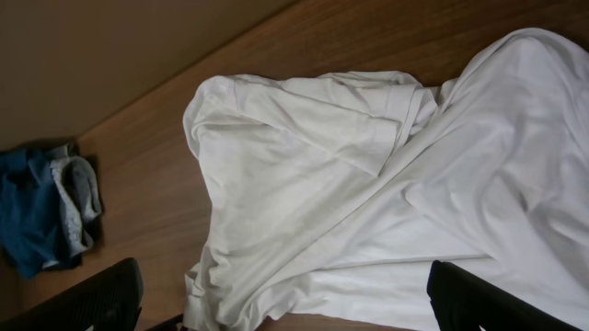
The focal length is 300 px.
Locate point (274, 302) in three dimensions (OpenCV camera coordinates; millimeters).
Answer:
(-20, 168, 360)

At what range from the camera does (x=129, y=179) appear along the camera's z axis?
0.537 meters

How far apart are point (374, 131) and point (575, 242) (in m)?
0.182

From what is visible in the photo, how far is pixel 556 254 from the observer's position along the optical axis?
24.0 centimetres

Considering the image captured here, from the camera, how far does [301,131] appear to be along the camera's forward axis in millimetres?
336

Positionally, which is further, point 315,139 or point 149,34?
point 149,34

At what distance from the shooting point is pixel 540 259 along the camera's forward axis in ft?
0.801

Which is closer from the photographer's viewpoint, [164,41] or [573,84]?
[573,84]

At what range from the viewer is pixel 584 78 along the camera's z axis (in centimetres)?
23.0

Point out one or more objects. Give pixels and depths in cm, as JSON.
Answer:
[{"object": "T-shirt", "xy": [350, 185], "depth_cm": 32.3}]

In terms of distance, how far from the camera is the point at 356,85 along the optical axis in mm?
318

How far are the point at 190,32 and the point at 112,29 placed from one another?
87 millimetres

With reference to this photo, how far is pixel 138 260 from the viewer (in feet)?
1.721

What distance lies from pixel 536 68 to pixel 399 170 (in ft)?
0.446

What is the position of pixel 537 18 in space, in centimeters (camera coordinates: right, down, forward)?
(20.6, -12.2, 24.7)

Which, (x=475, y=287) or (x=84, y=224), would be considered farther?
(x=84, y=224)

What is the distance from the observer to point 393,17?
306 millimetres

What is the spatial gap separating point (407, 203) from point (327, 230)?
9.1 cm
